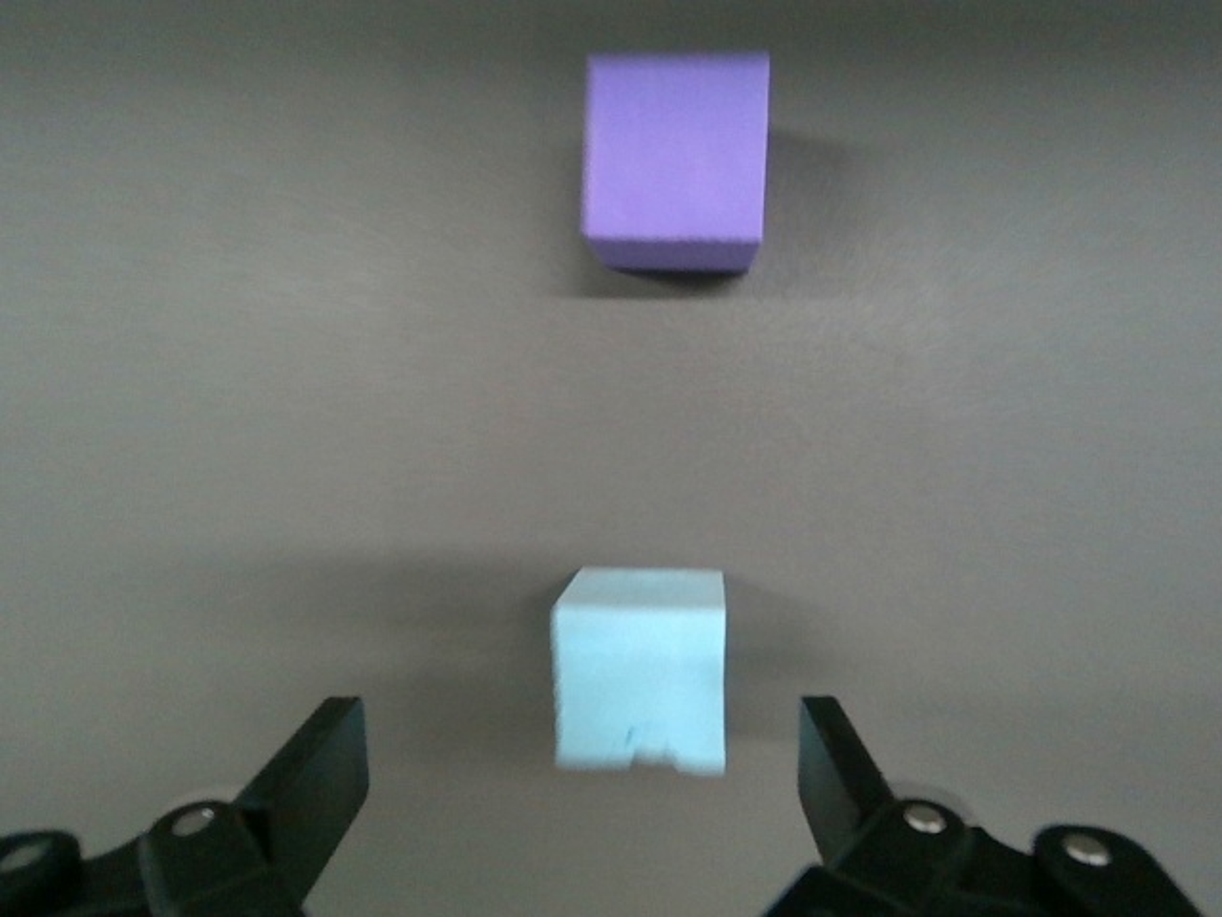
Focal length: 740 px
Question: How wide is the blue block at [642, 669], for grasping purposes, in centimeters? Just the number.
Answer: 5.8

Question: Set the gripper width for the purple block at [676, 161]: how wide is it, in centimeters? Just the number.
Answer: 6.2

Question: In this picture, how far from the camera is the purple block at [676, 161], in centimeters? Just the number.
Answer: 24.9

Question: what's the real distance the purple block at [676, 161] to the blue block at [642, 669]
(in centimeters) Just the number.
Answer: 17.1

